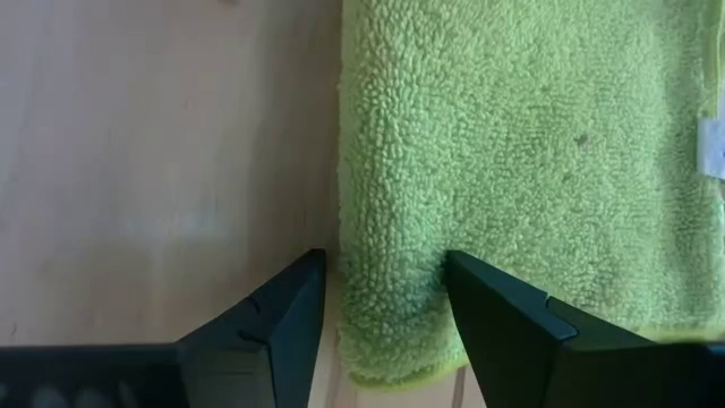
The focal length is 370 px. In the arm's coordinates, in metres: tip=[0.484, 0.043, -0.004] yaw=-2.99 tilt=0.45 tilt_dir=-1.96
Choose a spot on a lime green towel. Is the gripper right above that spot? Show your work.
Lime green towel: pixel (525, 103)
Going straight down, the gripper lands at: (395, 265)
Offset right in the image ≈ 0.041 m
Offset up in the image ≈ 0.050 m
Image right, in the arm's axes = (cos(yaw), sin(yaw)) = (cos(-2.99), sin(-2.99)) = (-0.989, -0.151)
Image up, in the arm's axes = (-sin(yaw), cos(yaw)) = (0.151, -0.989)
Move = offset right × image right + offset up × image up = 0.041 × (-0.989, -0.151) + 0.050 × (0.151, -0.989) = (-0.033, -0.056) m
Goal = tip + move = (0.484, 0.043) + (-0.033, -0.056) = (0.451, -0.013) m
Distance to move = √((-0.033)² + (-0.056)²) = 0.065 m
Lined up (within 0.02 m)? 0.065 ≥ 0.02, so no
